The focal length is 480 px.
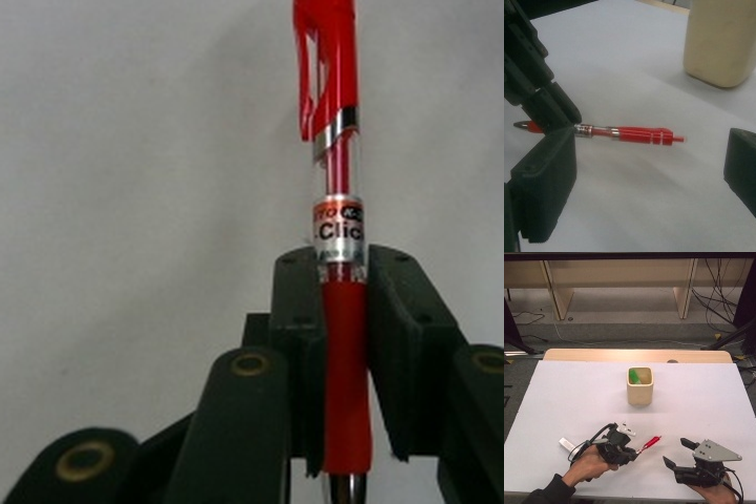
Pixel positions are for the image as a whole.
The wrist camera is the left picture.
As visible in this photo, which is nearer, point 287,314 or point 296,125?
point 287,314

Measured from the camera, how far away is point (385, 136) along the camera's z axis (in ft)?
0.534

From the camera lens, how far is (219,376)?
66mm

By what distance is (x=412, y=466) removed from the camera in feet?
0.436

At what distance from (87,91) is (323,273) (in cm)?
10.8

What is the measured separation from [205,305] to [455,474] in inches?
3.49

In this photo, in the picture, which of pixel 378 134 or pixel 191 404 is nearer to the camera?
pixel 191 404

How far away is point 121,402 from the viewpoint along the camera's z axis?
134 mm

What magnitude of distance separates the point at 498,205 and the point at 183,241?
0.351ft

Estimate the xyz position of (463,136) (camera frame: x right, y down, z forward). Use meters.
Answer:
(0.075, -0.041, 0.165)

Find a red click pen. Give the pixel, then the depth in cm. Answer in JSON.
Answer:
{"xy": [336, 209], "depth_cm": 9.1}

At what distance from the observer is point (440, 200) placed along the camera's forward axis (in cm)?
15.8

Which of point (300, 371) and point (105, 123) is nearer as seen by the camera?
point (300, 371)

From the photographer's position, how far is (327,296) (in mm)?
89

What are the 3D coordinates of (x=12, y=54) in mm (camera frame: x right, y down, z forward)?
(-75, -62, 159)

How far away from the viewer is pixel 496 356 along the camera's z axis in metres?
0.066

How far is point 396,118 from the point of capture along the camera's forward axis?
0.165 metres
